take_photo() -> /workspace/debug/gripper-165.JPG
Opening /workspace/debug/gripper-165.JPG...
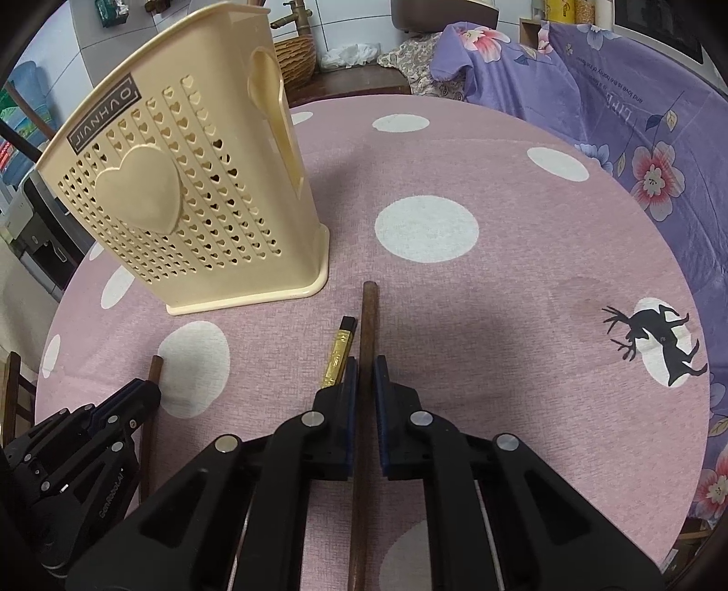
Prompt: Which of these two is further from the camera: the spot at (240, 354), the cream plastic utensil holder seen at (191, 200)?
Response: the spot at (240, 354)

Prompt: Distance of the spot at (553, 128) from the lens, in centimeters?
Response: 42.2 cm

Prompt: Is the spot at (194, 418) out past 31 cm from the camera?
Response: no

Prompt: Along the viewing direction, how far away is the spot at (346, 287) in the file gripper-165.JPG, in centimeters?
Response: 16.3 cm

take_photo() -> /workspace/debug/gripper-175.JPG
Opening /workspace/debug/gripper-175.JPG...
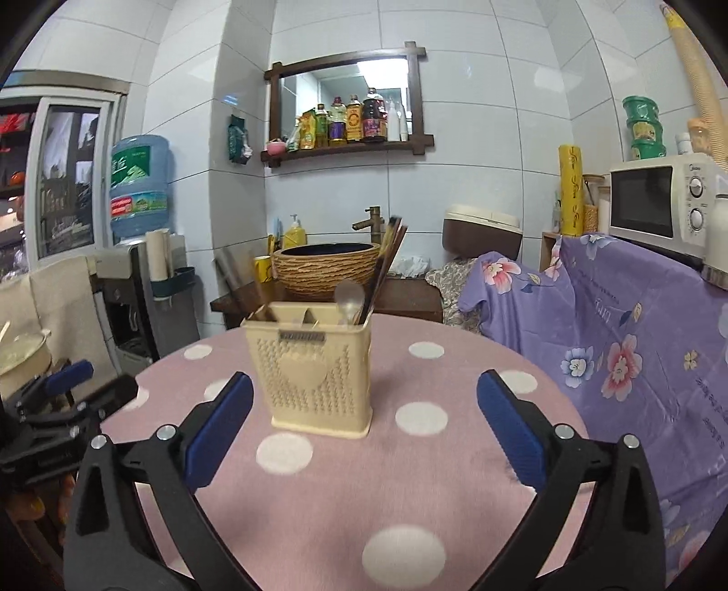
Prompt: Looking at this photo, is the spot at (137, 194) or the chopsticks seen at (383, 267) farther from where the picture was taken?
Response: the spot at (137, 194)

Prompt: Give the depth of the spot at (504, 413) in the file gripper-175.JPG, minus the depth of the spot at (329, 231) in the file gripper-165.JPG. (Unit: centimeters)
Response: -11.1 cm

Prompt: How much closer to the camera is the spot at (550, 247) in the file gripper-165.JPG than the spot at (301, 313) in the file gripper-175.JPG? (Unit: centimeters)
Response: 19.2 cm

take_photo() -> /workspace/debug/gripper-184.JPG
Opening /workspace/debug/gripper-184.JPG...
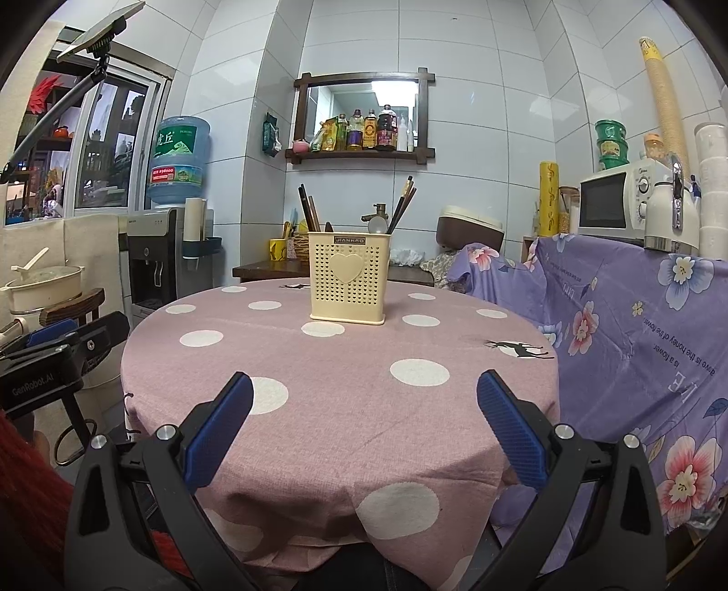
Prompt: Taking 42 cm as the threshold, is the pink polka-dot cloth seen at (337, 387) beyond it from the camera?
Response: no

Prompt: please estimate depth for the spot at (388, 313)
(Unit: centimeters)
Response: 54.9 cm

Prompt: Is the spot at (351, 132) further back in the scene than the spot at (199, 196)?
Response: yes

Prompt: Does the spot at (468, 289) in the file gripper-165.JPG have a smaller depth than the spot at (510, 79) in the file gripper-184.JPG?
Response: yes

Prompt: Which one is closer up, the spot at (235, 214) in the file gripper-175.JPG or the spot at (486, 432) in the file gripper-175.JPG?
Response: the spot at (486, 432) in the file gripper-175.JPG

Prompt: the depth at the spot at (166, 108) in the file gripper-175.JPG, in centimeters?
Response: 77.9 cm

